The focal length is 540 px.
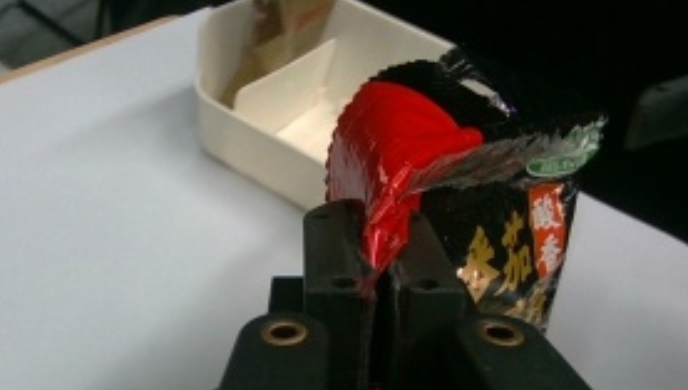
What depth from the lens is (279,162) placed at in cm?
34.2

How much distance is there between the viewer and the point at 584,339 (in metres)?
0.342

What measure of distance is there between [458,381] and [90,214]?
0.966 ft

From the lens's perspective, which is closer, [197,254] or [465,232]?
[465,232]

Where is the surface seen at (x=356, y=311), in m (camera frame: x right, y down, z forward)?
(0.002, 0.017, 0.078)

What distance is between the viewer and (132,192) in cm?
33.6

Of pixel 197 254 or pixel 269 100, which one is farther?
pixel 269 100

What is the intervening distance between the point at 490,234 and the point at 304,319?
0.222ft

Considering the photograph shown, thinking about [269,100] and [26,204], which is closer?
[26,204]

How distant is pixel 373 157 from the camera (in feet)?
0.338

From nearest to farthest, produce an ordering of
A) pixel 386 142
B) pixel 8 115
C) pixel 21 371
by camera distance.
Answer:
pixel 386 142 → pixel 21 371 → pixel 8 115

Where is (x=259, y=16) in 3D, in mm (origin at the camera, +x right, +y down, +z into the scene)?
(-54, -113, 348)

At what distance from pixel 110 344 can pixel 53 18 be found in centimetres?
174.2

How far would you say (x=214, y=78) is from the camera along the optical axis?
0.367m

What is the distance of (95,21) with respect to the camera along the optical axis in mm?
1717

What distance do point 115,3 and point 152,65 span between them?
113.6 centimetres

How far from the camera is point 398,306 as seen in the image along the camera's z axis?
0.258ft

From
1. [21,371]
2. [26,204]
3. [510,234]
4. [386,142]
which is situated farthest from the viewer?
[26,204]

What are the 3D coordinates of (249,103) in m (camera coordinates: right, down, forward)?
(-0.063, -0.060, 0.358)

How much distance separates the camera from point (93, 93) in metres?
0.403

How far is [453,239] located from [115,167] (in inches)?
11.36

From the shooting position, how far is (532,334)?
0.074 metres

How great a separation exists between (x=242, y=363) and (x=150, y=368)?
212 millimetres
